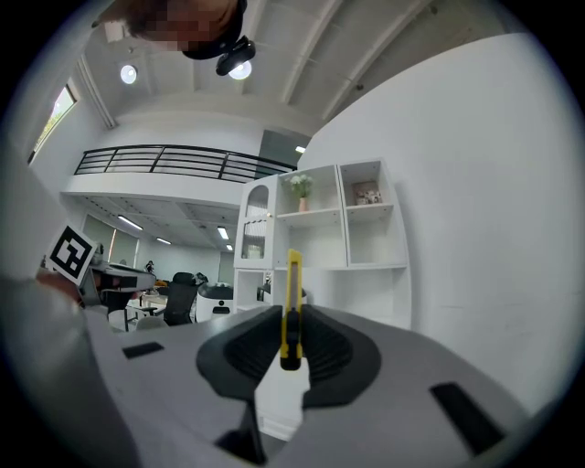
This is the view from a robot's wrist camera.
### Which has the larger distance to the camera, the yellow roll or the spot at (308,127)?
No yellow roll visible

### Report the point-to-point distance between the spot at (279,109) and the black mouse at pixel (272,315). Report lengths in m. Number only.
Black mouse not visible

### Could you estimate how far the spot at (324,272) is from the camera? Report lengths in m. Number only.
1.54

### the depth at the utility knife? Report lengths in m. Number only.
0.11

